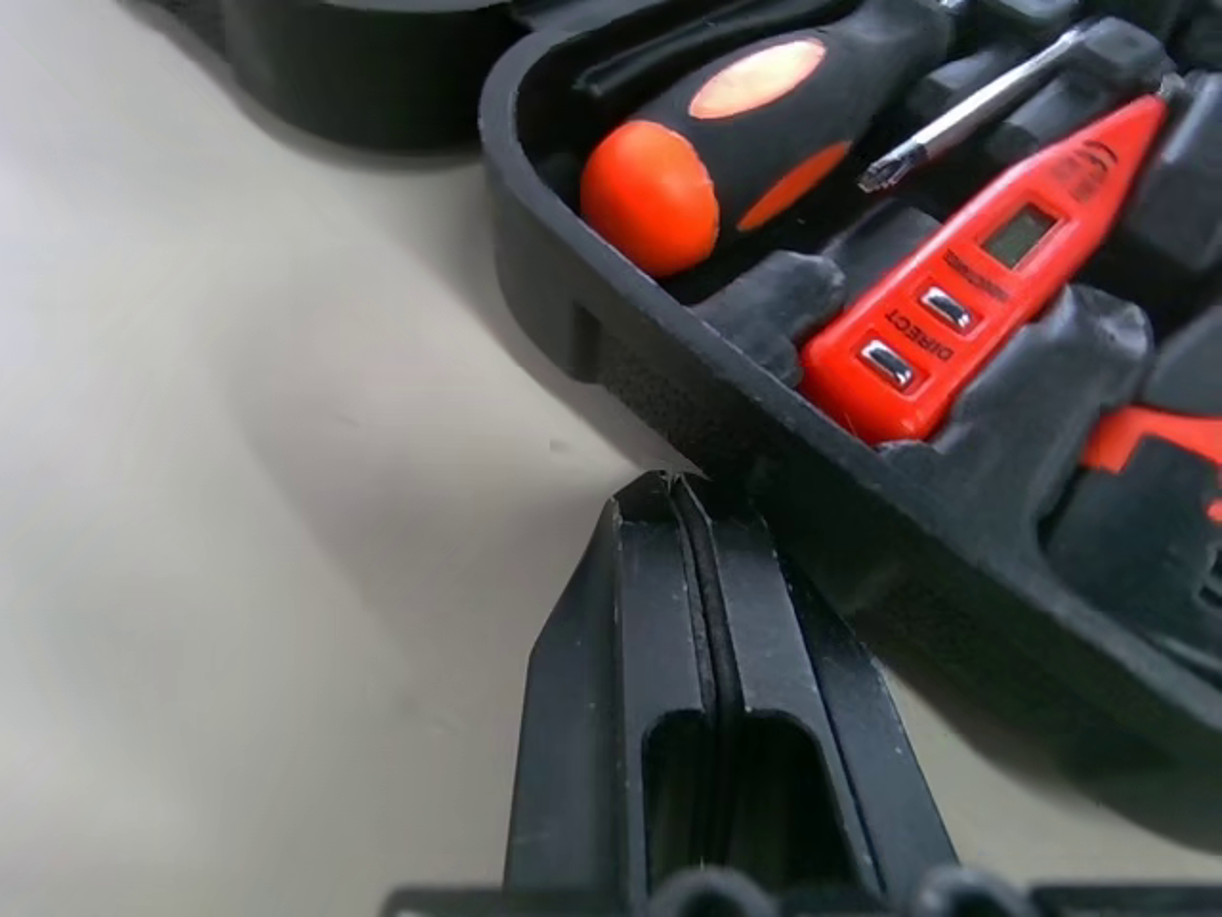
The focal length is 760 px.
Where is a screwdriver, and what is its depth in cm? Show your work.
Location: (753, 128)
Edge pixels: (737, 51), (822, 178)
Size in the image = sqrt((822 - 737)^2 + (178 - 51)^2) = 153 px
Physical size: about 2.3 cm
Distance from the camera = focal length * physical size / size in the image = 760 * 2.3 / 153 = 11.4 cm
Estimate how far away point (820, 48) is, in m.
0.116
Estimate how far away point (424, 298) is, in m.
0.115
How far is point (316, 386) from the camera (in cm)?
10.5
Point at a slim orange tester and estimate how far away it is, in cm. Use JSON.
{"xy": [888, 367], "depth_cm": 9.7}
